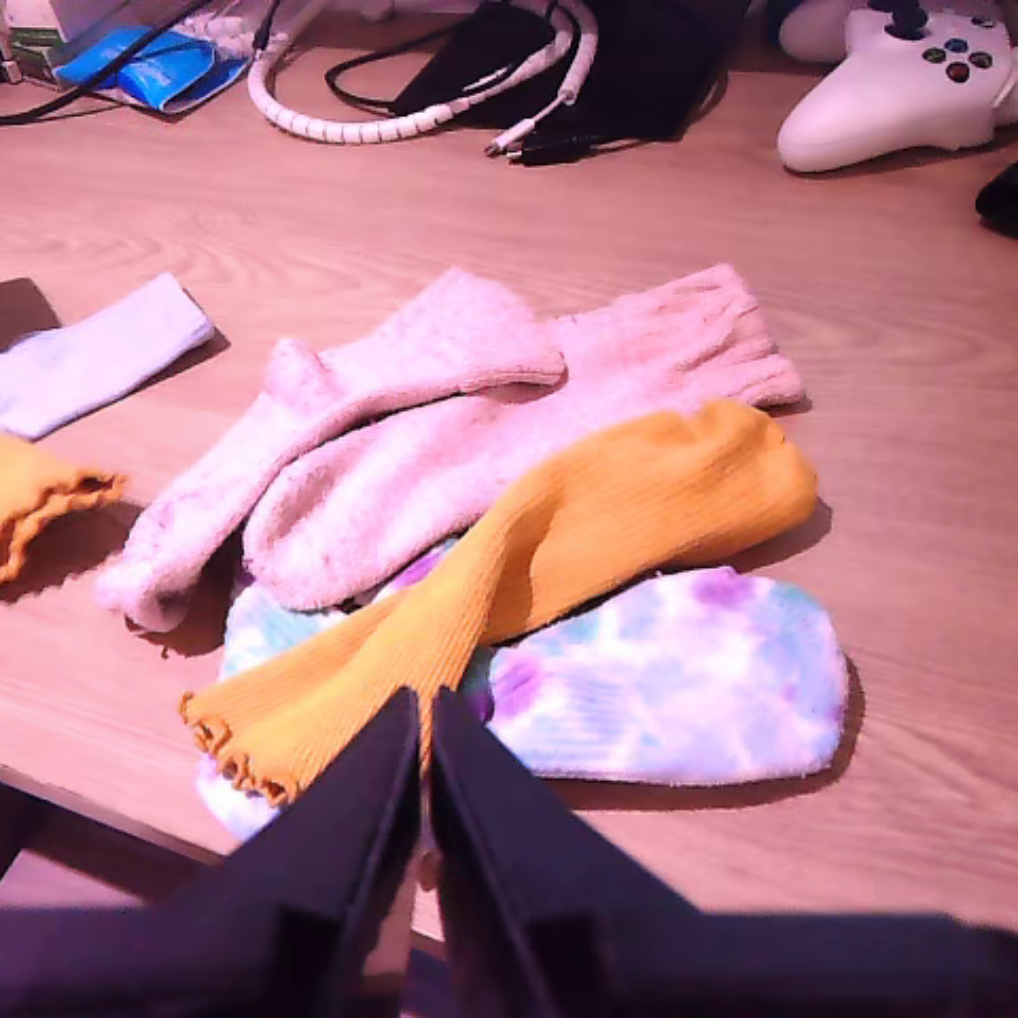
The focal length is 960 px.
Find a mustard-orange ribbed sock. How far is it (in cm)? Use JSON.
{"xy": [660, 488], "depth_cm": 32.0}
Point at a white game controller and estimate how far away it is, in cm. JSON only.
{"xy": [811, 32], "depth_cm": 54.6}
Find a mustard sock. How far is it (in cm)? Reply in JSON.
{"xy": [5, 486], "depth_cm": 38.3}
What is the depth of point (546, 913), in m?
0.076
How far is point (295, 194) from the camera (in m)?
0.556
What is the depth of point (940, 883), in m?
0.256
